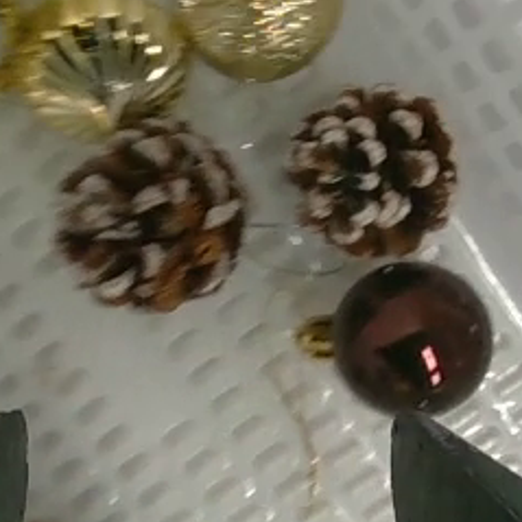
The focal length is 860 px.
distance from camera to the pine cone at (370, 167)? 18.0 cm.
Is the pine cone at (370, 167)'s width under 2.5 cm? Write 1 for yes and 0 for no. 0
